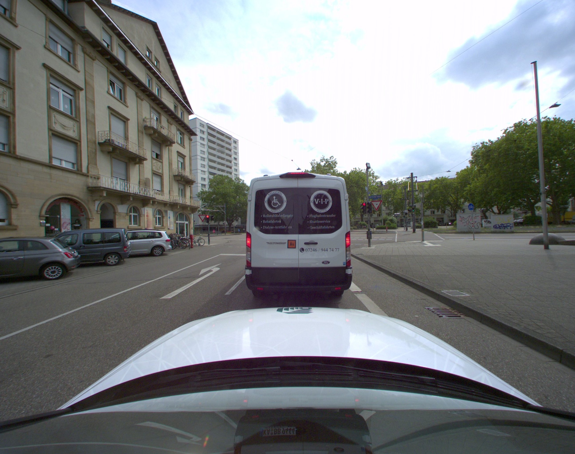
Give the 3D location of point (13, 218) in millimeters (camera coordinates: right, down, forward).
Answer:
(-14502, -370, 11227)

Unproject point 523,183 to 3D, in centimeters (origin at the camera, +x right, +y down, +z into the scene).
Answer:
(4350, -778, 4036)

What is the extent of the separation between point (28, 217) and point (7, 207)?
92cm

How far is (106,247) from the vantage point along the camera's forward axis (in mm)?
10119

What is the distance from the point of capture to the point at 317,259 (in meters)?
3.82

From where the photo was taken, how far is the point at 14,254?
7.14m

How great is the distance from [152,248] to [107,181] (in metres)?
8.56

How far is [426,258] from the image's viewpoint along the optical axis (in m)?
8.28

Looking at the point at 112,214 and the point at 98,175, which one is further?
the point at 112,214

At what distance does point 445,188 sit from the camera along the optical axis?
226 ft

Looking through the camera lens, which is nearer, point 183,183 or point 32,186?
point 32,186

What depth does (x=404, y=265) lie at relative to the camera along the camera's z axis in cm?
727

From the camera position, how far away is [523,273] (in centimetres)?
540

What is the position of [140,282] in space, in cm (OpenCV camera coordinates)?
(-481, 178, 687)

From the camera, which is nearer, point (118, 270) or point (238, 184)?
point (118, 270)

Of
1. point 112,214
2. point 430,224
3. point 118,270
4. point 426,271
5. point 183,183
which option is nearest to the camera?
point 426,271

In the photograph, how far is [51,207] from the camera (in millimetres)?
13261

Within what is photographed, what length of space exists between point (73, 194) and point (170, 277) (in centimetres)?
1317

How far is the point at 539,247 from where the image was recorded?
9.49 metres

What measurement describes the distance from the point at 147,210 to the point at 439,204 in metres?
90.9

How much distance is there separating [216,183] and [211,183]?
1970mm

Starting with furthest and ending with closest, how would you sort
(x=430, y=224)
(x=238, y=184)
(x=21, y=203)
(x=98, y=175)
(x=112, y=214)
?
(x=238, y=184) > (x=430, y=224) > (x=112, y=214) > (x=98, y=175) > (x=21, y=203)

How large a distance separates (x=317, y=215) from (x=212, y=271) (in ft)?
18.1
